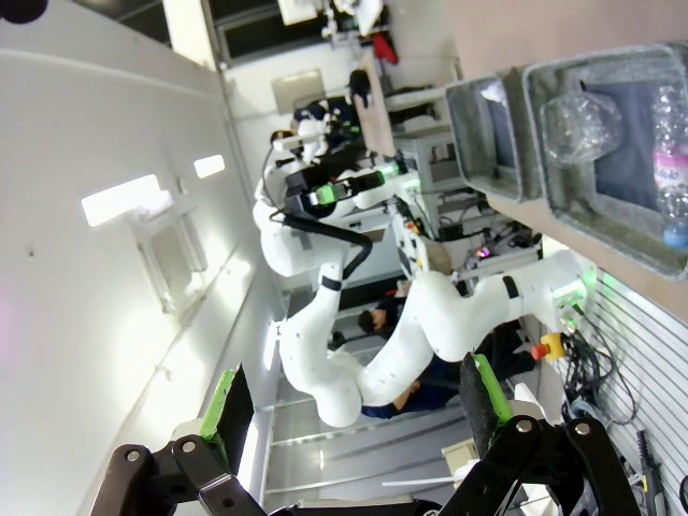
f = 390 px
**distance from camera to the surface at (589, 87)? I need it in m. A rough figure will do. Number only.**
0.41

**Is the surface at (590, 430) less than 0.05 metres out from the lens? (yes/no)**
no

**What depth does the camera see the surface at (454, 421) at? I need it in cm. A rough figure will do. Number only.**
385

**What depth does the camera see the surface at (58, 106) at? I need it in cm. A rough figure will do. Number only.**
176

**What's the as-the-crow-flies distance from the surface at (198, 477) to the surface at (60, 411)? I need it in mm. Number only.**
1891

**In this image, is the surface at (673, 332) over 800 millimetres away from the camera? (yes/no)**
no

